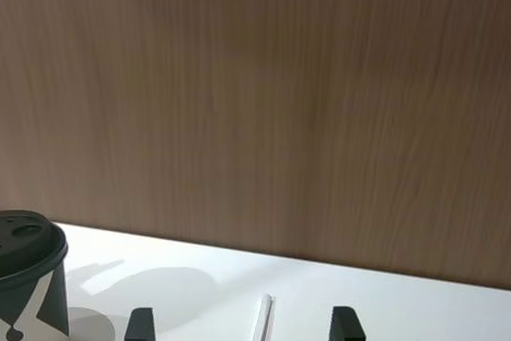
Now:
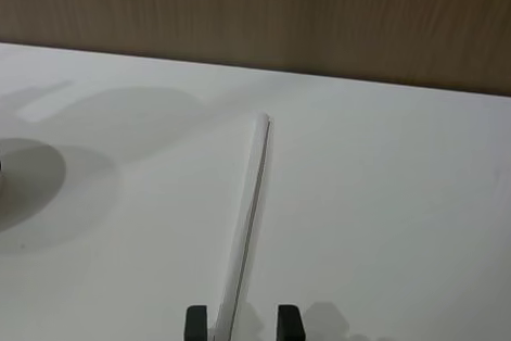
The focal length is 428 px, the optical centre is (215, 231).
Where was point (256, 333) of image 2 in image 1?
out of view
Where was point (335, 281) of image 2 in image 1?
out of view
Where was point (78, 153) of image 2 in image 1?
[124, 322]
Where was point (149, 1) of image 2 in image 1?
[184, 204]
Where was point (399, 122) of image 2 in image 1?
[374, 302]
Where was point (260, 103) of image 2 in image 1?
[265, 284]
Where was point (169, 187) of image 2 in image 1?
out of view
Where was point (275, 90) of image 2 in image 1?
[277, 273]
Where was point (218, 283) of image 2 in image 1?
out of view
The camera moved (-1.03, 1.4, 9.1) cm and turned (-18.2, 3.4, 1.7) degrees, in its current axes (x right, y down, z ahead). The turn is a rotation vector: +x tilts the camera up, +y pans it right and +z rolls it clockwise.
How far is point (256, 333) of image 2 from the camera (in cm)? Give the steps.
Match in image 1: out of view, so can't triangulate
Estimated depth ≈ 18.8 cm
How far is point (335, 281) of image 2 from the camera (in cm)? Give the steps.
Match in image 1: out of view, so can't triangulate
Estimated depth ≈ 20.7 cm
